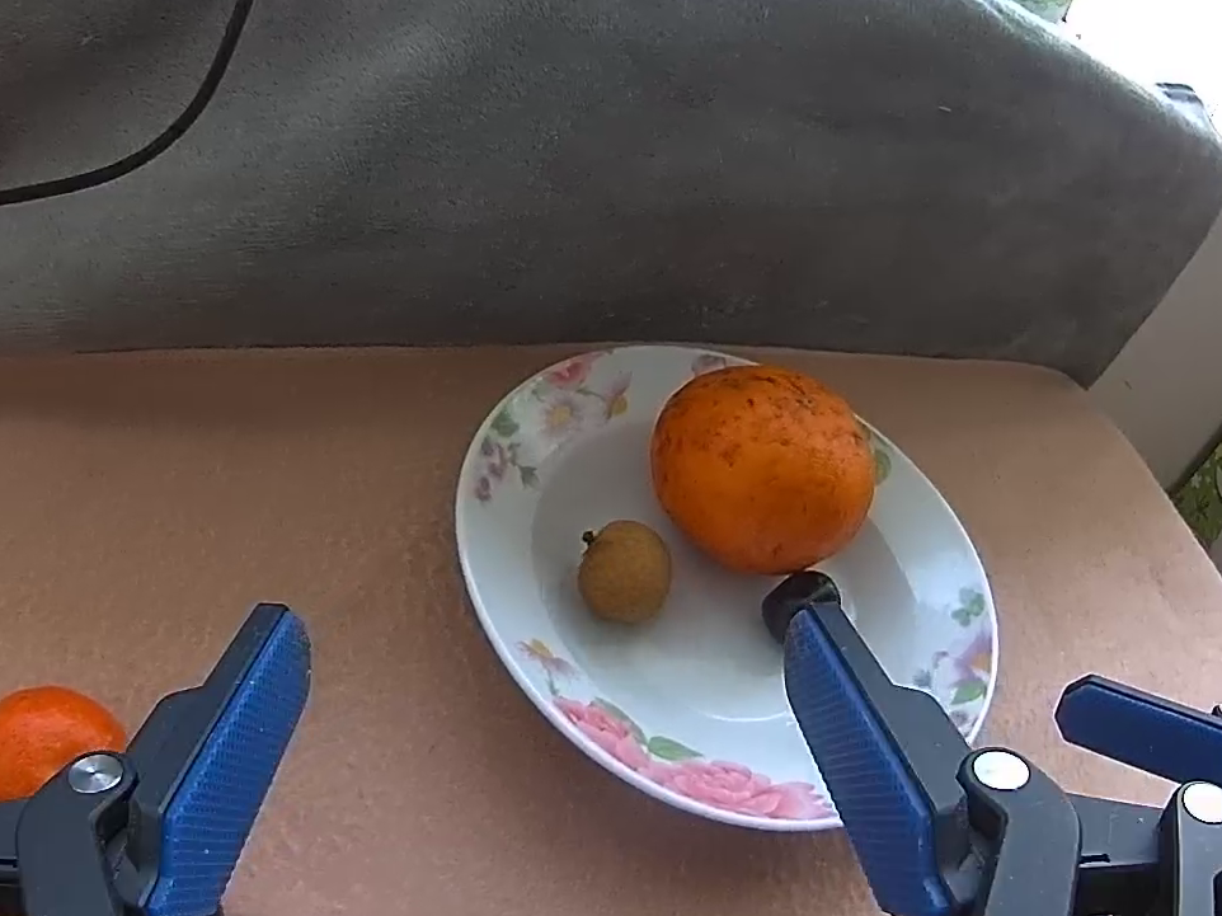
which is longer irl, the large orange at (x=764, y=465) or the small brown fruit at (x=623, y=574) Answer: The large orange
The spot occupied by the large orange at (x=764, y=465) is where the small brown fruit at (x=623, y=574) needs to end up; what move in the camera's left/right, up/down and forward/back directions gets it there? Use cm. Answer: 3.9 cm to the right, 3.1 cm up, 0.2 cm back
